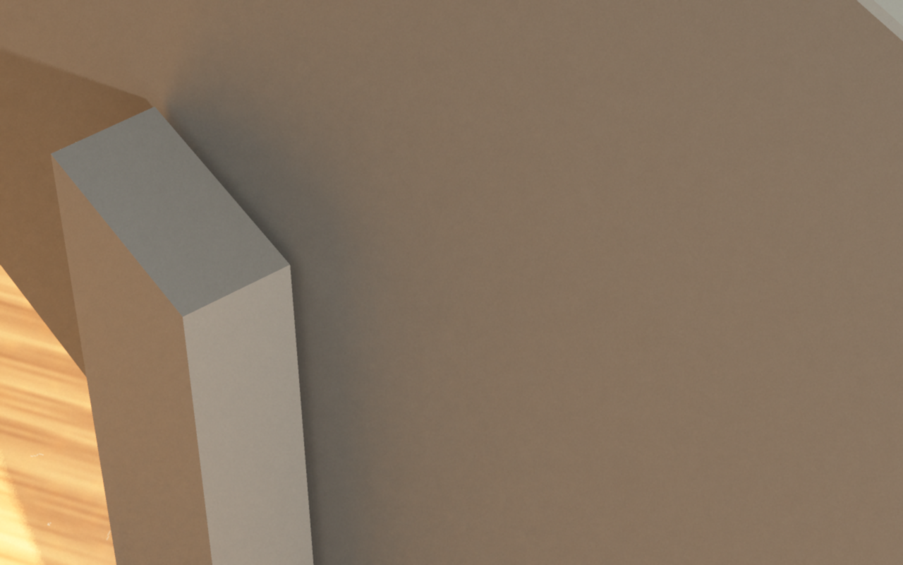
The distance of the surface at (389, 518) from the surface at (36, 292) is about twenty centimetres.
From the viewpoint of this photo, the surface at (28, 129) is seventy-three centimetres away.
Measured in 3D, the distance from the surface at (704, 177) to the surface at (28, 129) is thirty-three centimetres.
